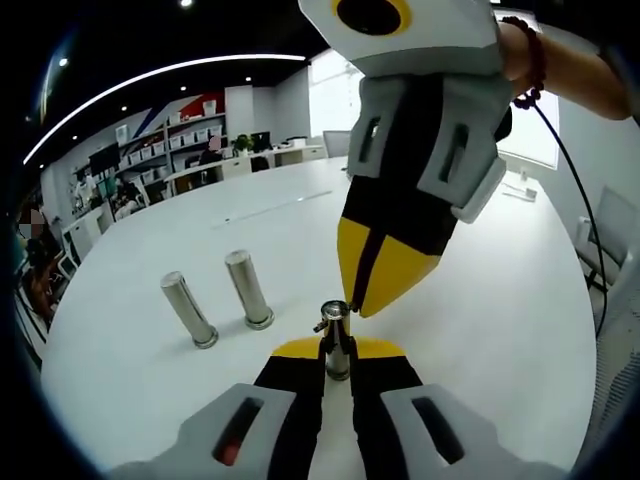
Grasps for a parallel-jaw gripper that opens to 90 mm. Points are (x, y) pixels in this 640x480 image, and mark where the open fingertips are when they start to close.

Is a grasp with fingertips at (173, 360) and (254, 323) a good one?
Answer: No

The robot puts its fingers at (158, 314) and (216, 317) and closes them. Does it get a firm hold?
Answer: Yes

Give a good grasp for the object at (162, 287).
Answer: [[167, 323], [208, 297]]

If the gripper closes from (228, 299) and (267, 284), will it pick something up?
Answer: Yes

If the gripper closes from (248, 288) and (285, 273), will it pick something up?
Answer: No

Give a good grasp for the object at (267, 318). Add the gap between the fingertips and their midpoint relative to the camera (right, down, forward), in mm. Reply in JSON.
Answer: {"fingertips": [[227, 280], [271, 302]], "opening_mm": 53, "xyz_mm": [-66, 36, 151]}

